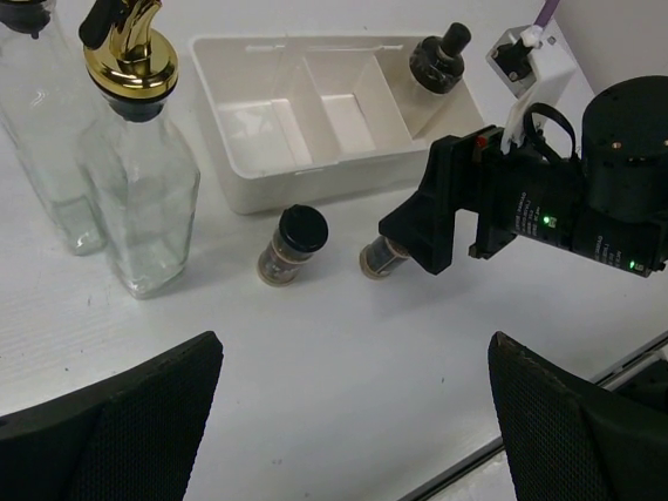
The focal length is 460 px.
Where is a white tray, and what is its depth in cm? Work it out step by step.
Pixel: (304, 126)
Opposite edges: (327, 37), (353, 192)
Span in pixels = √((353 − 327)² + (192 − 37)²) = 157 px
Physical span ≈ 15.6 cm
Depth = focal length × physical span / span in pixels = 460 × 15.6 / 157 = 45.7 cm
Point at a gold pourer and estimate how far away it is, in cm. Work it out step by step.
Pixel: (131, 59)
Opposite edges: (84, 51), (175, 51)
Span in pixels = 175 − 84 = 91 px
Physical span ≈ 3.4 cm
Depth = focal length × physical span / span in pixels = 460 × 3.4 / 91 = 17.2 cm
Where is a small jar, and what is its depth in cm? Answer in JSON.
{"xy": [301, 235], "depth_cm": 36.5}
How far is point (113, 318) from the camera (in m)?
0.388
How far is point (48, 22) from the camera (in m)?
0.199
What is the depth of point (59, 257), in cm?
38.5
